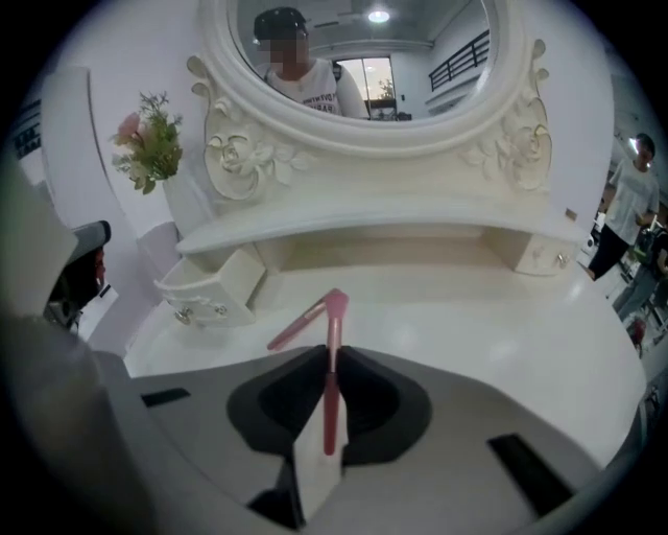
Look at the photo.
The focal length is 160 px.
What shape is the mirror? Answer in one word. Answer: Oval
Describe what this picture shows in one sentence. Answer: A gripper holds a pink brush over a white vanity table that has a carved mirror, small drawers and a vase of flowers, with a person standing off to the right.
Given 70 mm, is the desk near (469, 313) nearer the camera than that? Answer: No
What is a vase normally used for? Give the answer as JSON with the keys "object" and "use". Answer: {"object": "vase", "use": "holding flowers"}
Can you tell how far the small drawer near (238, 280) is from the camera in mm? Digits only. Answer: 177
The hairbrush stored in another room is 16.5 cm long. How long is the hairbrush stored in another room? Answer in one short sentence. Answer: The hairbrush is 16.5 cm long.
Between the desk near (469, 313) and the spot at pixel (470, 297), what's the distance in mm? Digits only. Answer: 27
